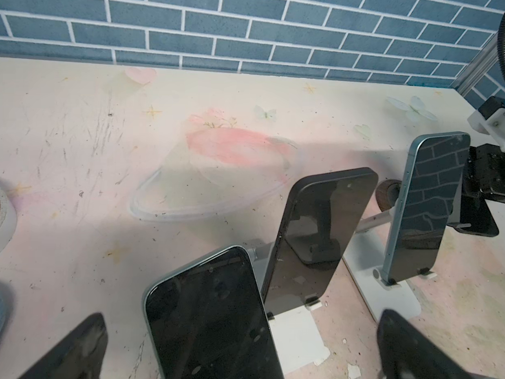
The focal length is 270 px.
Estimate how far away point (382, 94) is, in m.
0.638
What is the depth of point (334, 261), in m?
0.239
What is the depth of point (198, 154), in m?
0.405
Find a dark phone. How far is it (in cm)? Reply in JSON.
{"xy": [439, 152], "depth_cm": 24.5}
